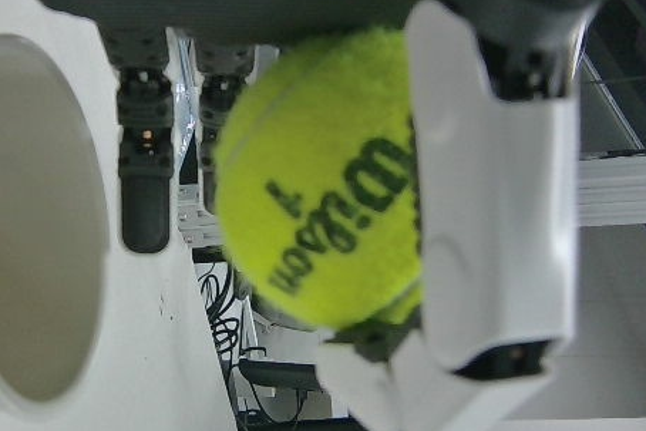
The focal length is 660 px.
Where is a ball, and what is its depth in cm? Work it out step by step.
Pixel: (327, 188)
Edges: (305, 43), (324, 327)
Apparent size = √((324 − 305)² + (327 − 43)²) = 285 px
Real size ≈ 5.1 cm
Depth = focal length × real size / apparent size = 660 × 5.1 / 285 = 11.8 cm
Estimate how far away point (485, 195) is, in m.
0.08
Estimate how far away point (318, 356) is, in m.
0.12
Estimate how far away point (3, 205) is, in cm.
20.9
